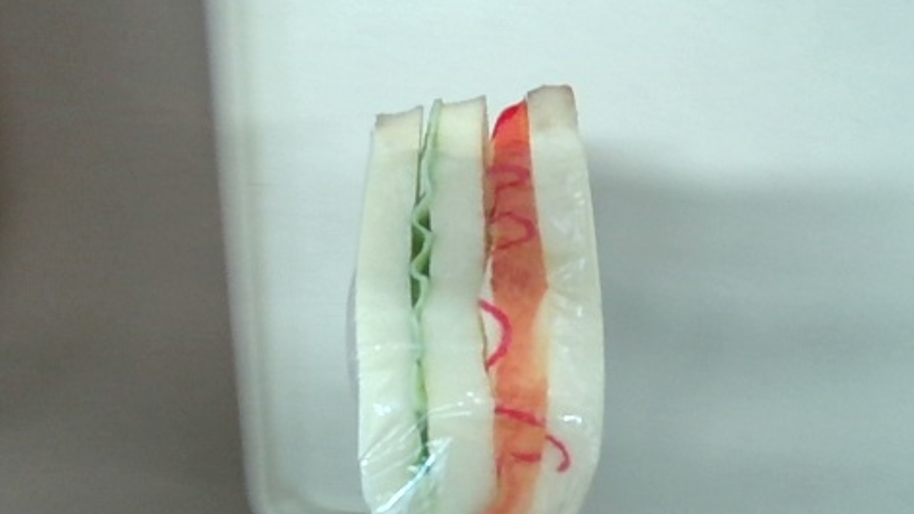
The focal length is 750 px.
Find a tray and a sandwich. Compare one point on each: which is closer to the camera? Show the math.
Tray: at (837, 234), depth: about 28.4 cm
Sandwich: at (474, 389), depth: about 11.8 cm
Compare the depths: 11.8 < 28.4
Answer: sandwich
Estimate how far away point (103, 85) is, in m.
0.27
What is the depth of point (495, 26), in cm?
26.1
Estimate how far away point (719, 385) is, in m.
0.31
